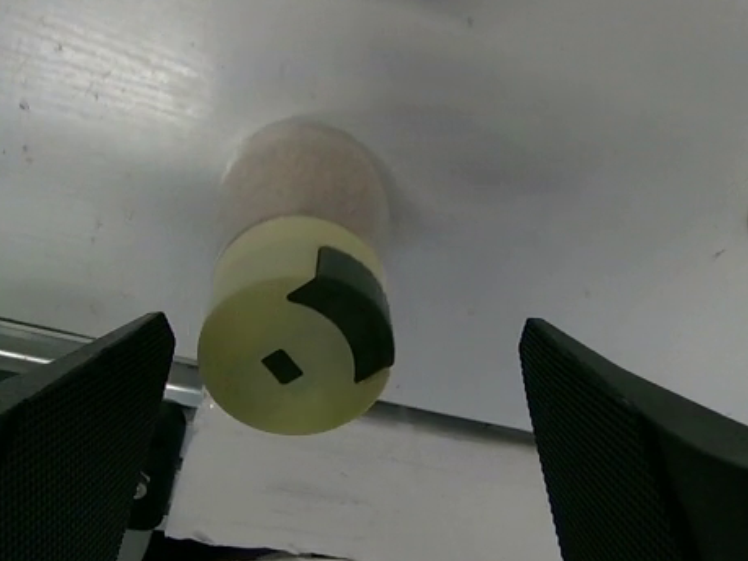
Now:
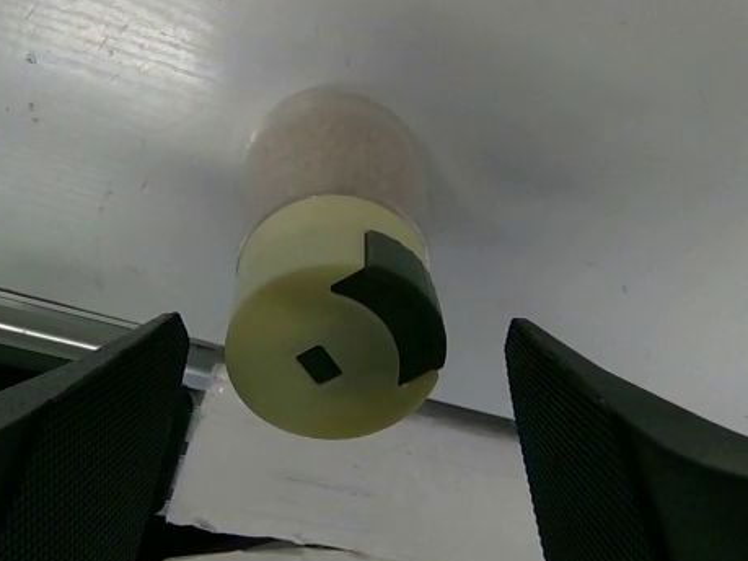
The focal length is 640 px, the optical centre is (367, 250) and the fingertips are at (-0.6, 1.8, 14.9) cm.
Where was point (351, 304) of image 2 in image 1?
[307, 311]
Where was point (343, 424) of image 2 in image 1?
[306, 421]
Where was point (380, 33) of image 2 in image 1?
[340, 69]
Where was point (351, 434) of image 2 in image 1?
[314, 430]
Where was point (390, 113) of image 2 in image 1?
[353, 140]
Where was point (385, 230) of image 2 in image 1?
[338, 245]
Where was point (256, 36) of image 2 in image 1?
[227, 76]
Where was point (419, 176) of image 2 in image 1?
[385, 196]
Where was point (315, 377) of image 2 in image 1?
[279, 378]
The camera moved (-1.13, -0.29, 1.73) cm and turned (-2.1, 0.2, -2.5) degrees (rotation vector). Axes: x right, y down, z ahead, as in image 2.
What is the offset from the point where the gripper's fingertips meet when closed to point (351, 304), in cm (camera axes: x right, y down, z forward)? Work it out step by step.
Match in image 1: (307, 311)
Lens distortion: small
Without the rotation = (307, 311) rotated by (2.1, -0.2, 2.5) degrees = (303, 285)
Parallax in x = 303 - 351 = -48 px
Pixels from centre = 303 - 367 = -64 px
Depth = (focal length * move right - pixels from centre * move ahead) / parallax = (640 * (-1.13) - (-64) * 1.73) / (-48) = (-723.2 - (-110.72)) / (-48) = -612.48 / (-48) = 12.8 cm
Right of the camera = (x - centre x) * depth / focal length = (351 - 367) * 12.8 / 640 = -0.3 cm
Down from the camera = (y - centre y) * depth / focal length = (304 - 250) * 12.8 / 640 = 1.1 cm
From the fingertips = (right, down, depth) - fingertips = (-0.3, 1.1, 12.8) - (-0.6, 1.8, 14.9) = (0.3, -0.7, -2.1) cm
Between the fingers? no
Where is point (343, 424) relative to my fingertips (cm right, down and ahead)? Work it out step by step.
Match in image 1: (306, 421)
Lens distortion: small
Without the rotation = (306, 421) rotated by (2.1, -0.2, 2.5) degrees = (297, 393)
Parallax in x = 297 - 343 = -46 px
Pixels from centre = 297 - 367 = -70 px
Depth = (focal length * move right - pixels from centre * move ahead) / parallax = (640 * (-1.13) - (-70) * 1.73) / (-46) = (-723.2 - (-121.1)) / (-46) = -602.1 / (-46) = 13.1 cm
Right of the camera = (x - centre x) * depth / focal length = (343 - 367) * 13.1 / 640 = -0.5 cm
Down from the camera = (y - centre y) * depth / focal length = (424 - 250) * 13.1 / 640 = 3.6 cm
From the fingertips = (right, down, depth) - fingertips = (-0.5, 3.6, 13.1) - (-0.6, 1.8, 14.9) = (0.1, 1.8, -1.8) cm
Between the fingers? maybe
